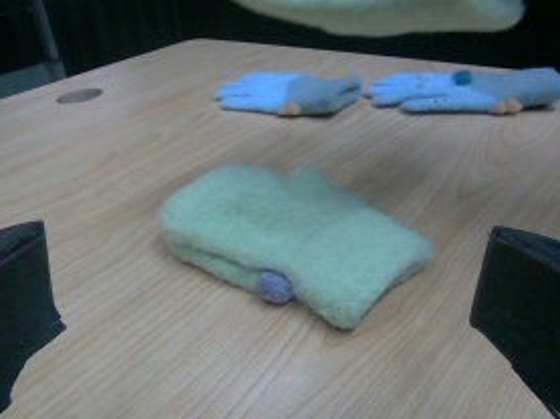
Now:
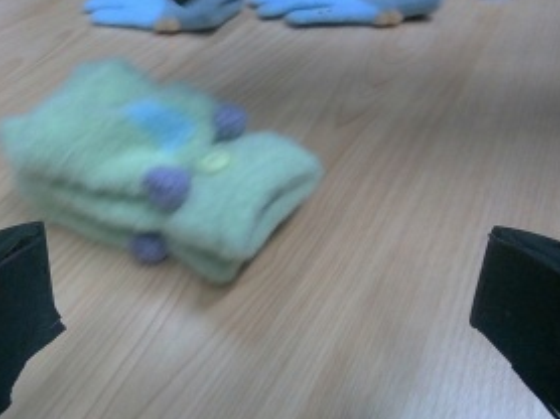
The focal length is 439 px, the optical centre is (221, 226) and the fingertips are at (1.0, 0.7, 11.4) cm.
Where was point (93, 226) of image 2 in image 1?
[223, 265]
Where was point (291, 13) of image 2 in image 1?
[406, 101]
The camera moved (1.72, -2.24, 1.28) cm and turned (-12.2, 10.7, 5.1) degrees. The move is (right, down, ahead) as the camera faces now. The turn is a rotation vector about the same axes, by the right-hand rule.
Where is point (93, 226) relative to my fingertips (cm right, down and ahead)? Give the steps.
Same point in image 1: (223, 265)
Lens distortion: small
With the camera's turn undone = (223, 265) rotated by (12.2, -10.7, -5.1) degrees = (139, 174)
Disparity in y = 174 - 226 = -52 px
Pixels from centre = 174 - 226 = -52 px
Depth = (focal length * move down - pixels from centre * move ahead) / disparity = (439 * (-2.24) - (-52) * 1.28) / (-52) = (-983.36 - (-66.56)) / (-52) = -916.8 / (-52) = 17.6 cm
Right of the camera = (x - centre x) * depth / focal length = (93 - 221) * 17.6 / 439 = -5.1 cm
Down from the camera = (y - centre y) * depth / focal length = (226 - 226) * 17.6 / 439 = 0.0 cm
Offset = (right, down, depth) - fingertips = (-5.1, 0.0, 17.6) - (1.0, 0.7, 11.4) = (-6.1, -0.7, 6.2) cm
Between the fingers? no
